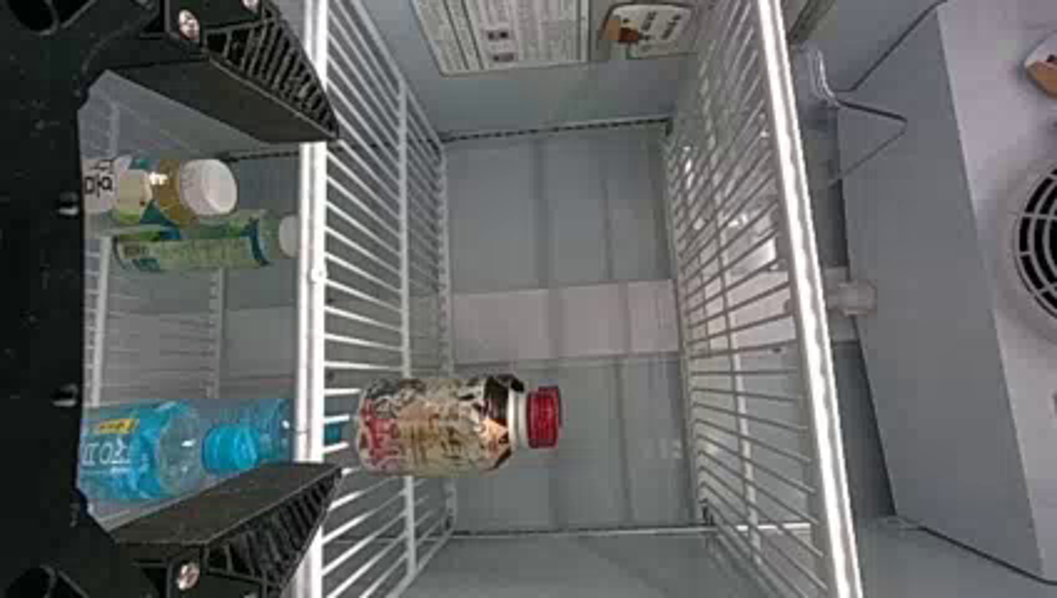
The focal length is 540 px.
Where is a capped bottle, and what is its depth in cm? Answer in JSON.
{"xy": [442, 427], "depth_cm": 34.3}
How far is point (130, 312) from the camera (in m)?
0.594
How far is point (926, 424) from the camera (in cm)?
50.6
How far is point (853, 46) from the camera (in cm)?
51.4
